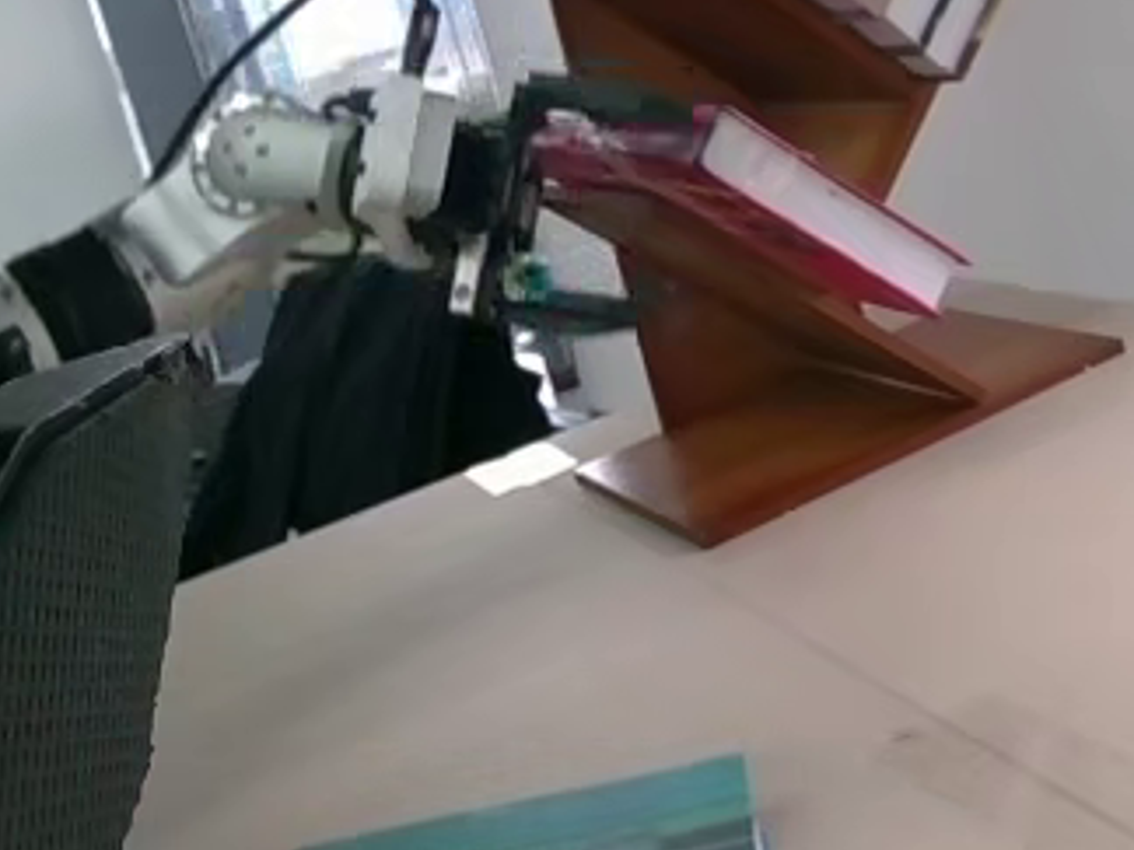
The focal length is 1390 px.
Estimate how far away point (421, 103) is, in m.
0.574
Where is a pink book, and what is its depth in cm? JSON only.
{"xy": [726, 173], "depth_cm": 57.0}
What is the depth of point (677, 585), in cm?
64.4
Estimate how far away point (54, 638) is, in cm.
7.4
